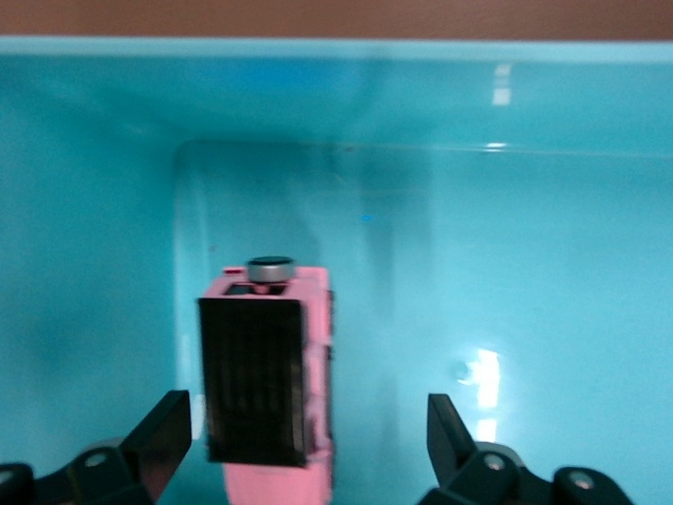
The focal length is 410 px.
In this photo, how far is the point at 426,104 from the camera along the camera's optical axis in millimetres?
142

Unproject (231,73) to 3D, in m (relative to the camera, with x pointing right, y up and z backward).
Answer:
(-0.033, 0.055, -0.123)

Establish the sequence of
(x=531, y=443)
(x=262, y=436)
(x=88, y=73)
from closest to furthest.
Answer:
(x=88, y=73) < (x=262, y=436) < (x=531, y=443)

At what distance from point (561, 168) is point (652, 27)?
64 millimetres

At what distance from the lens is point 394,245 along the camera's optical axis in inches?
7.62

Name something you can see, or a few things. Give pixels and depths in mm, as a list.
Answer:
- small round knob [270,269]: 150 mm
- pink jeep toy [276,384]: 140 mm
- black roof panel [256,379]: 141 mm

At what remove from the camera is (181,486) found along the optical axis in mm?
211

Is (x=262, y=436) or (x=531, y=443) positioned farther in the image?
(x=531, y=443)

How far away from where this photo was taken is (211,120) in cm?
16.7

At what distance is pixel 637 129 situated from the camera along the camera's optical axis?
15.4 cm

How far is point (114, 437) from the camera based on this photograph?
167 mm

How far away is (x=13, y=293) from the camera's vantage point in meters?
0.12

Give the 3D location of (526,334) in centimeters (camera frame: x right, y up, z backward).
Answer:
(8.9, -3.8, -19.3)

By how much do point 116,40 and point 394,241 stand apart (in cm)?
13.1

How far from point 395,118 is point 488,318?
104mm

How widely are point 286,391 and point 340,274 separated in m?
0.07

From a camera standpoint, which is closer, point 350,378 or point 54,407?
point 54,407

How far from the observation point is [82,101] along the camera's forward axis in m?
0.14
